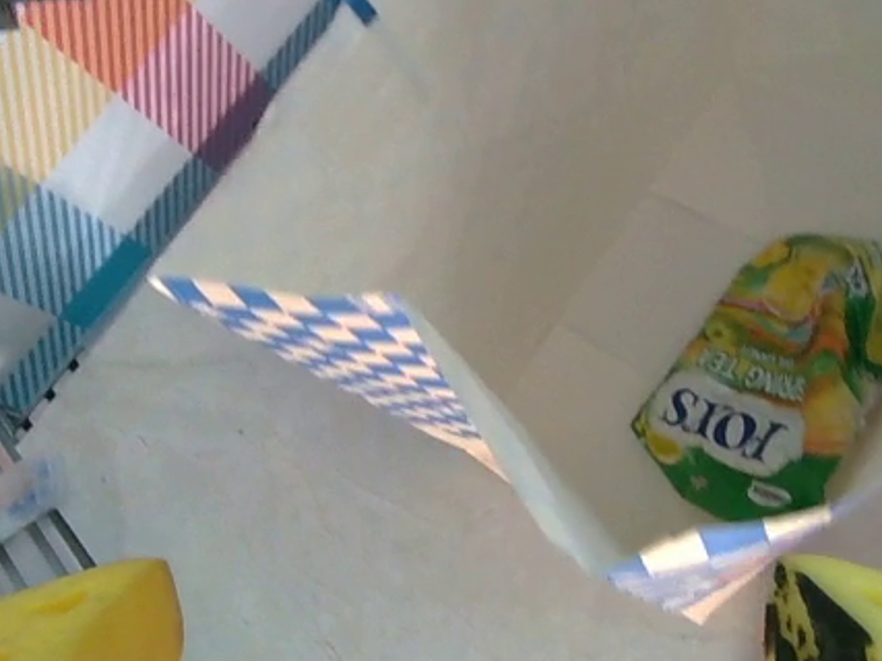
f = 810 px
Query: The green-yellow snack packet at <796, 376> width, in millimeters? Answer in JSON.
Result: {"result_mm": 92}
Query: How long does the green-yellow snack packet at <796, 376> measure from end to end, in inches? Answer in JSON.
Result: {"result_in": 5.9}
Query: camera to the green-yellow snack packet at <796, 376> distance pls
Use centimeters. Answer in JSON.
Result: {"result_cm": 35.8}
